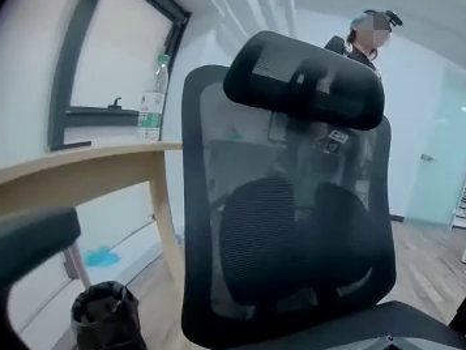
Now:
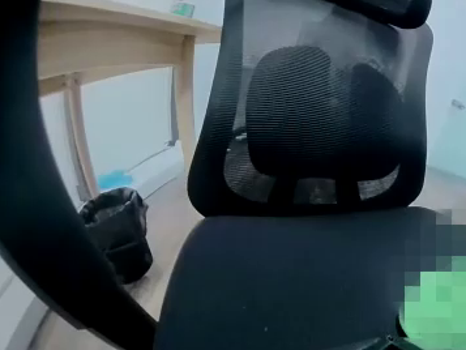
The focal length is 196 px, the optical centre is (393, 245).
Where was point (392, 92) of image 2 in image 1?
[355, 203]
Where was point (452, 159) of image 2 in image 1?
[428, 209]
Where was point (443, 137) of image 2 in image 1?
[417, 189]
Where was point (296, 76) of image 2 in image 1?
[262, 210]
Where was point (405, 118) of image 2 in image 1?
[370, 224]
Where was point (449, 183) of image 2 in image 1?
[429, 232]
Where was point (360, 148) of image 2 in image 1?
[331, 262]
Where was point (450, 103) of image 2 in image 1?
[420, 158]
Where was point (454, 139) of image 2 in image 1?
[428, 189]
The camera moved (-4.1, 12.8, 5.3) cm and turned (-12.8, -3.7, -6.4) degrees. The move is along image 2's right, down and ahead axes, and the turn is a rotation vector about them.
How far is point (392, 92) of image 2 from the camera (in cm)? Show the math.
In image 1: (355, 203)
Lens distortion: too large to triangulate
Depth by eye ≈ 36.9 cm
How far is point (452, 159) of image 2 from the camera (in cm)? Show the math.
In image 1: (428, 209)
Lens distortion: too large to triangulate
Depth by eye ≈ 278.3 cm
